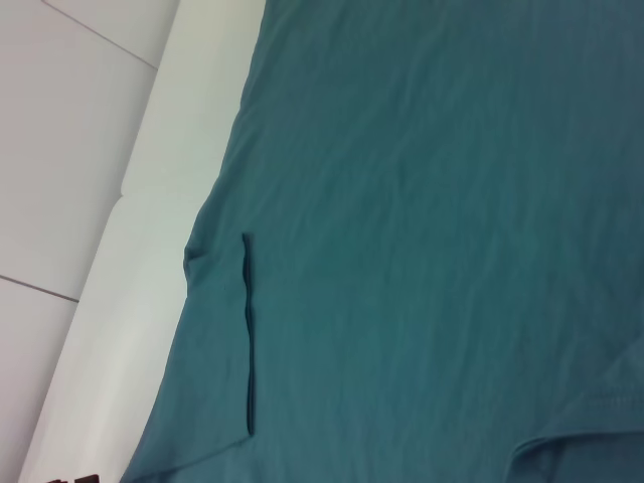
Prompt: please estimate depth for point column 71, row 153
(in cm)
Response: Somewhere near 86.3 centimetres.

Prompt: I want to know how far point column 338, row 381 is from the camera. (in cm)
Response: 39.8 centimetres from the camera.

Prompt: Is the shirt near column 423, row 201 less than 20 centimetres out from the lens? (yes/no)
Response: no

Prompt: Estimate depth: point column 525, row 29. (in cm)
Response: Its depth is about 38.8 centimetres.

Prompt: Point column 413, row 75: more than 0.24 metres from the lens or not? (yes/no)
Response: yes

